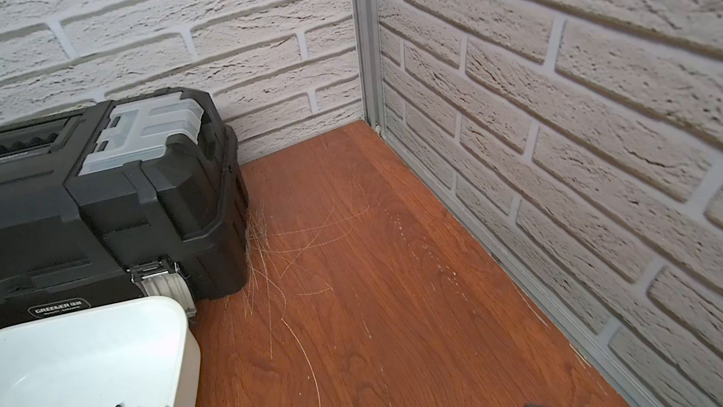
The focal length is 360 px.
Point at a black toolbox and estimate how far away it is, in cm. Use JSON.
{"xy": [57, 214], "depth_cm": 31.6}
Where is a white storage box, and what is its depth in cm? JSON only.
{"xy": [53, 371], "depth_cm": 38.9}
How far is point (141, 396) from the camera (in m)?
0.36
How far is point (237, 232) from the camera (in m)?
0.44
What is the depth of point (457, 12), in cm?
39.6
